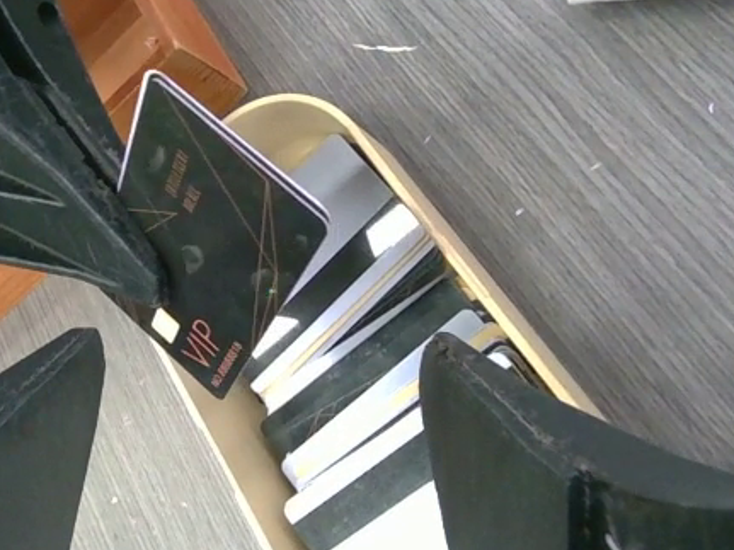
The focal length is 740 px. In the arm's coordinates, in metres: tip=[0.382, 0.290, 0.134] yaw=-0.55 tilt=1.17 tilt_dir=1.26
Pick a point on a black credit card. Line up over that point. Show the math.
Black credit card: at (232, 223)
Spot straight below the gripper: (427, 384)
Offset right in the image ≈ -0.014 m
Offset up in the image ≈ 0.031 m
Image right, in the arm's axes = (cos(yaw), sin(yaw)) = (cos(-0.55), sin(-0.55)) = (0.853, -0.523)
Image up, in the arm's axes = (-sin(yaw), cos(yaw)) = (0.523, 0.853)
Move = offset right × image right + offset up × image up = -0.014 × (0.853, -0.523) + 0.031 × (0.523, 0.853) = (0.004, 0.034) m
Target = tip + move = (0.382, 0.290) + (0.004, 0.034) = (0.386, 0.324) m
Distance to move = √(0.004² + 0.034²) = 0.034 m
Lined up to begin with (within 0.02 m)? 0.034 ≥ 0.02, so no
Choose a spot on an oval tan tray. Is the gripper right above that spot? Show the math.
Oval tan tray: at (281, 123)
Spot straight below the gripper: (427, 384)
Offset right in the image ≈ -0.037 m
Offset up in the image ≈ 0.089 m
Image right, in the arm's axes = (cos(yaw), sin(yaw)) = (cos(-0.55), sin(-0.55)) = (0.853, -0.523)
Image up, in the arm's axes = (-sin(yaw), cos(yaw)) = (0.523, 0.853)
Move = offset right × image right + offset up × image up = -0.037 × (0.853, -0.523) + 0.089 × (0.523, 0.853) = (0.015, 0.095) m
Target = tip + move = (0.382, 0.290) + (0.015, 0.095) = (0.397, 0.385) m
Distance to move = √(0.015² + 0.095²) = 0.096 m
Lined up (within 0.02 m)? 0.096 ≥ 0.02, so no
